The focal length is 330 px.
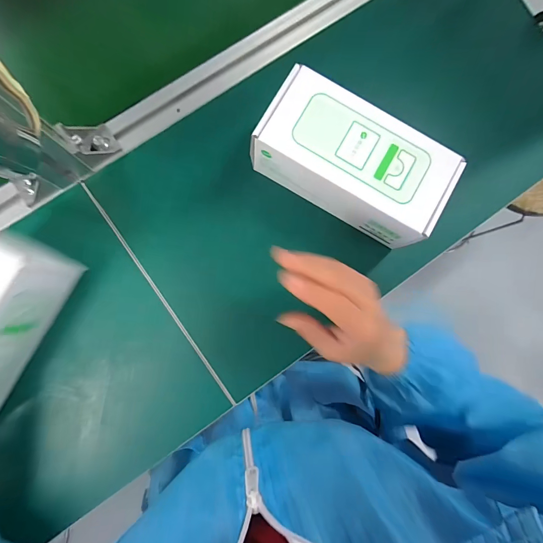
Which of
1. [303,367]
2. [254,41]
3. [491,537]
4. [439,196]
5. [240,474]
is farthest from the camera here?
[303,367]

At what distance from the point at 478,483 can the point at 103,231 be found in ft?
1.344

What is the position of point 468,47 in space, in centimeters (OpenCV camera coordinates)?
(25.4, -28.8, 42.1)

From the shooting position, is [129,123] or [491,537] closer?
[491,537]

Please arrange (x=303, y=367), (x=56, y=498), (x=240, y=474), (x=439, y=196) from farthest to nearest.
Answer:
(x=303, y=367), (x=56, y=498), (x=439, y=196), (x=240, y=474)

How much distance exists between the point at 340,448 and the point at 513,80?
1.600 ft

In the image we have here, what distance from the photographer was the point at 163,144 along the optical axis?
0.369 meters

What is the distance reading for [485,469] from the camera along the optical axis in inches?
9.68

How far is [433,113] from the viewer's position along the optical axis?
425 mm

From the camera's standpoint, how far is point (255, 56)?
38.5 cm

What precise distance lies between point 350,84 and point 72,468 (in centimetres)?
54.4

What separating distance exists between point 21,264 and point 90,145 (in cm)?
16.5

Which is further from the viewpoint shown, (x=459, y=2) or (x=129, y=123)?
(x=459, y=2)

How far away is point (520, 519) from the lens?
0.438ft

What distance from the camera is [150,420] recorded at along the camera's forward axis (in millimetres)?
351

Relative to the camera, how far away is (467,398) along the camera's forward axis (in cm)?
32.4

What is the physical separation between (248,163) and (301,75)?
4.08 inches

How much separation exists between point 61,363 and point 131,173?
0.709ft

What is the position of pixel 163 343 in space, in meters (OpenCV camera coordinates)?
(-0.117, 0.077, 0.352)

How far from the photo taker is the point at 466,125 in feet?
1.376

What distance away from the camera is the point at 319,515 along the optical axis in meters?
0.215

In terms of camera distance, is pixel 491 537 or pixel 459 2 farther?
pixel 459 2

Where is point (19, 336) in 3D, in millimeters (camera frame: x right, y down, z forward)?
(-238, 61, 309)
